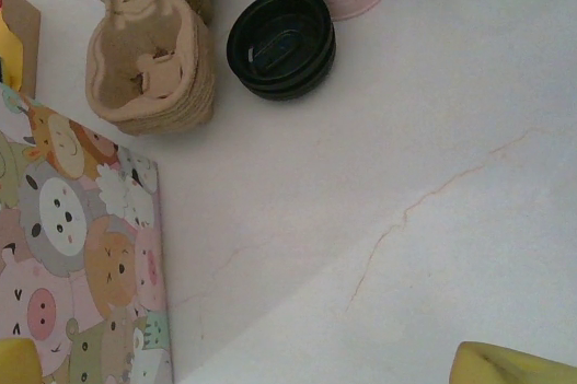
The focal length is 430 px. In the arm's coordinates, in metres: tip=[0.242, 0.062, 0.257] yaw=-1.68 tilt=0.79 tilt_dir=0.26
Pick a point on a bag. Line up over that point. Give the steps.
Bag: at (26, 221)
Going straight down, the gripper lands at: (360, 333)
Offset right in the picture: about -0.159 m
Offset up in the picture: about 0.061 m
Picture right, in the arm's axes = (cos(yaw), sin(yaw)) = (cos(-1.68), sin(-1.68)) = (-0.109, -0.994)
Picture up, in the arm's axes = (-sin(yaw), cos(yaw)) = (0.994, -0.109)
Move = offset right * picture right + offset up * picture up = -0.159 * (-0.109, -0.994) + 0.061 * (0.994, -0.109) = (0.078, 0.151) m
Target = tip + move = (0.242, 0.062) + (0.078, 0.151) = (0.320, 0.213) m
Distance to move = sqrt(0.078^2 + 0.151^2) = 0.170 m
Lined up already (within 0.02 m)? 0.170 >= 0.02, so no
